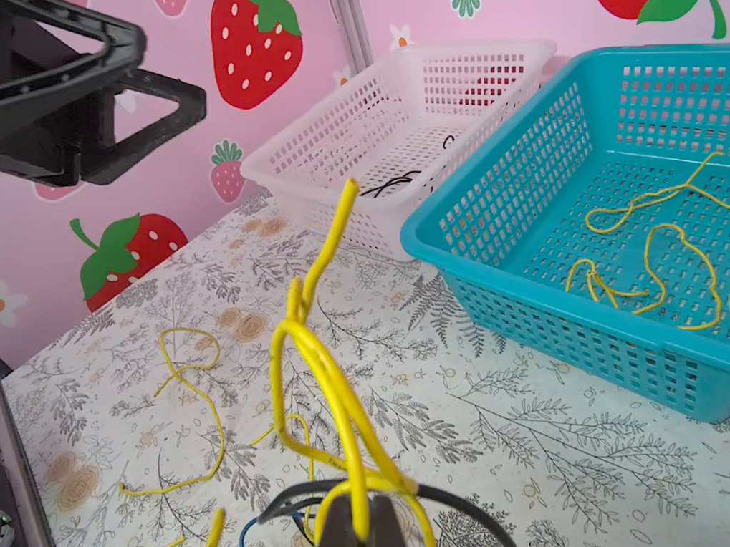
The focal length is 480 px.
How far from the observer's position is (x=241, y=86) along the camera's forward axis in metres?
0.762

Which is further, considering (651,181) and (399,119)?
(399,119)

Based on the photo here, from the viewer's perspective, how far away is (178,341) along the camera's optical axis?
0.546m

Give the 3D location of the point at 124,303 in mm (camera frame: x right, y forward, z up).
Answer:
(-319, 640, -35)

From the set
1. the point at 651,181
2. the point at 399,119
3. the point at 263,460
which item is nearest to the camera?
the point at 263,460

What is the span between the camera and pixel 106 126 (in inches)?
10.20

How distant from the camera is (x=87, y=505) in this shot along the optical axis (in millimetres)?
421

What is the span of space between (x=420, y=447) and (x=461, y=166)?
0.740 feet

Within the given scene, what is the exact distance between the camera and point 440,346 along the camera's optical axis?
430 mm

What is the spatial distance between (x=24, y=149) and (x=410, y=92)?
1.967ft

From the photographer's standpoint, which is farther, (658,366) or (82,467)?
(82,467)

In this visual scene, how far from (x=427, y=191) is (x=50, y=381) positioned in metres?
0.479

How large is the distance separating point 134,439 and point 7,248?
33.7cm

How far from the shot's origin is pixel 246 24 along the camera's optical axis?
73.7cm

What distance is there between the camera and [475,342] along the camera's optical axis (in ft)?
1.384

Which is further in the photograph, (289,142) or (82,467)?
(289,142)

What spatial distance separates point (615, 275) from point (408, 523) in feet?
0.854

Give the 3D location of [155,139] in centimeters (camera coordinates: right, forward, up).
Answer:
(-11.3, 25.5, 6.8)

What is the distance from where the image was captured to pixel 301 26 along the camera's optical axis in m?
0.802

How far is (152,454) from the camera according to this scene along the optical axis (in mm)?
439

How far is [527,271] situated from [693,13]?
1.095 ft

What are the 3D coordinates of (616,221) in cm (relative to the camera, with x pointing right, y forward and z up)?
(24.5, 46.9, 4.8)

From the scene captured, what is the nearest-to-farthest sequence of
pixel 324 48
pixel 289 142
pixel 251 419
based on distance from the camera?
pixel 251 419 < pixel 289 142 < pixel 324 48
